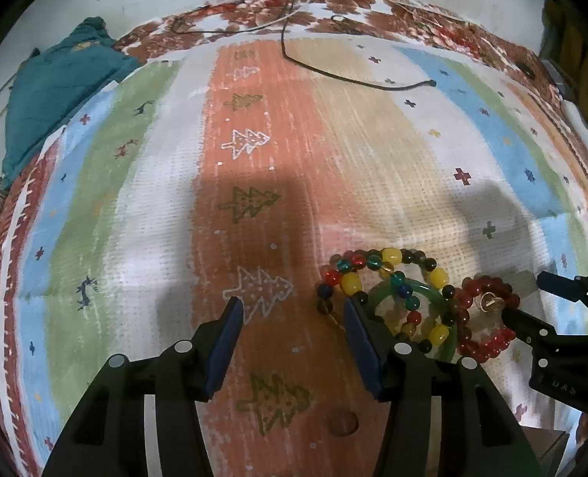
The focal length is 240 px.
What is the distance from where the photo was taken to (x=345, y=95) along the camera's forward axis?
22.1 cm

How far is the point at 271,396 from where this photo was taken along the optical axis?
0.110m

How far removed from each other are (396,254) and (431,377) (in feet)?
0.325

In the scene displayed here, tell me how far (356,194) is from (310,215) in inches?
1.54

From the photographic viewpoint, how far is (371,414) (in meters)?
0.105

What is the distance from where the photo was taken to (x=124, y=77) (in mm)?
294

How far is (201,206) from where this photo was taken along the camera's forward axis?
0.530 feet

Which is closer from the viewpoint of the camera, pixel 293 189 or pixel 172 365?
pixel 172 365

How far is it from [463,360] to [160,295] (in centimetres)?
16.6

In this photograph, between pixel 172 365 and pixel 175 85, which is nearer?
pixel 172 365

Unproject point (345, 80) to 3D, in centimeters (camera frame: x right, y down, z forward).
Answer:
(6.2, -19.0, 23.4)

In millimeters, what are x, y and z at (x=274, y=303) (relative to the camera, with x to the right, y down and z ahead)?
(-12, 38, 136)

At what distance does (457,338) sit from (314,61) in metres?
0.346

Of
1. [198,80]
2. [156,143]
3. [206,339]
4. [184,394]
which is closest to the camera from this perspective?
[184,394]

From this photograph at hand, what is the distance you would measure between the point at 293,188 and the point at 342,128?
0.084 m

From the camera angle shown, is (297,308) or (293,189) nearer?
(297,308)

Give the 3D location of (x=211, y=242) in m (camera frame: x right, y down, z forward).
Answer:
(-0.054, 0.002, 0.149)

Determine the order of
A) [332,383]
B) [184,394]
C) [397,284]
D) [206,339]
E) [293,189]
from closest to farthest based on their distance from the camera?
[184,394] → [206,339] → [332,383] → [397,284] → [293,189]

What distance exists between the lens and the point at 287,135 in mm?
193

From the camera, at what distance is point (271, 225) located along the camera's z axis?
0.155 metres

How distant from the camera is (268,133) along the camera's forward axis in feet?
0.636

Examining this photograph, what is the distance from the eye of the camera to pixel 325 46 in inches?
11.14

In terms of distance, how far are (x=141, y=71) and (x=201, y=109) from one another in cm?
24.8
